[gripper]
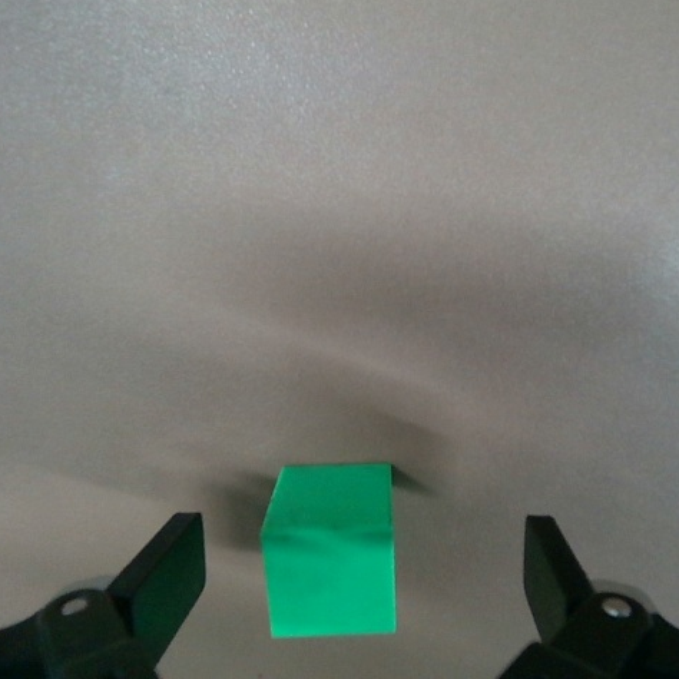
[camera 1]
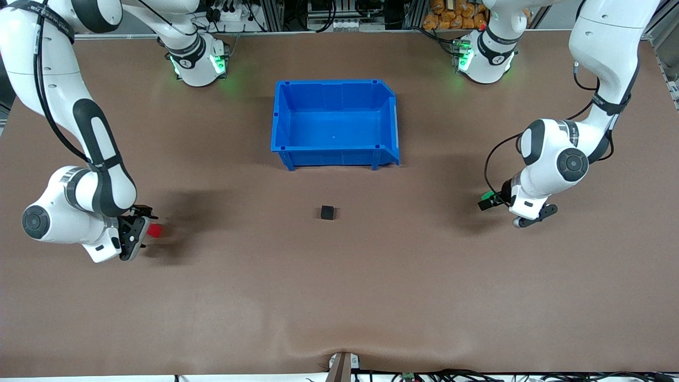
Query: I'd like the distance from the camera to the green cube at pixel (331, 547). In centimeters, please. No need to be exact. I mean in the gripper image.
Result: around 13 centimetres
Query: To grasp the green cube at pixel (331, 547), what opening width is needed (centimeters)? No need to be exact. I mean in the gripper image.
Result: around 3 centimetres
